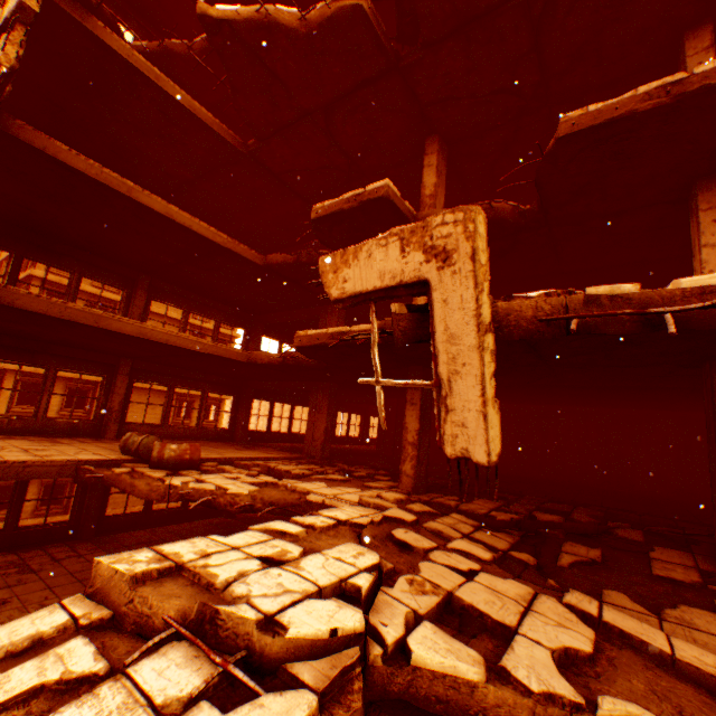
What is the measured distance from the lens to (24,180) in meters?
7.74

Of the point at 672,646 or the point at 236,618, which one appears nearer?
the point at 236,618

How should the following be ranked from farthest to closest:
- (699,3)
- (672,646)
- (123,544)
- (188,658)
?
(123,544), (699,3), (672,646), (188,658)

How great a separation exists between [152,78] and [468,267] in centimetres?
1018

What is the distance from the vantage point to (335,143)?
984 centimetres

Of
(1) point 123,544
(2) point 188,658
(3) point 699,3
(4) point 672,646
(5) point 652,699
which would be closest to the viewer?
(2) point 188,658

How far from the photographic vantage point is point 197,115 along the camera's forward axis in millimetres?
9336

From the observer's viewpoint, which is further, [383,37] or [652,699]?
[383,37]

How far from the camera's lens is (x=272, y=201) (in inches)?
500

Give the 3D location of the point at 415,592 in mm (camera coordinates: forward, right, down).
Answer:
(3186, 513, 2086)

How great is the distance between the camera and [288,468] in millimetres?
9430

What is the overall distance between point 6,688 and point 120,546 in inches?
419

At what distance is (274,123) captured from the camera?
30.7ft

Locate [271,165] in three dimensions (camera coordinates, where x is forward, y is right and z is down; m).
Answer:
(10.87, -2.63, -5.86)

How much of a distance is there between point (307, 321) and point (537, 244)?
1053 cm

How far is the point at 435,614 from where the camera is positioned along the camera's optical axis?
10.2ft

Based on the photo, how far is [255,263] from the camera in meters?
10.8

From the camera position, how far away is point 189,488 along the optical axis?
21.0ft

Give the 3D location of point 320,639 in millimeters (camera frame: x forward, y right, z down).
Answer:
(2283, -239, 1794)

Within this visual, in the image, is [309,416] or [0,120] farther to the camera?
[309,416]

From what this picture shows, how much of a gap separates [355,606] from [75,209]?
10680 millimetres

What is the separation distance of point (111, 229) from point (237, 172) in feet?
13.5

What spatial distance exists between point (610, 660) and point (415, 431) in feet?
16.1
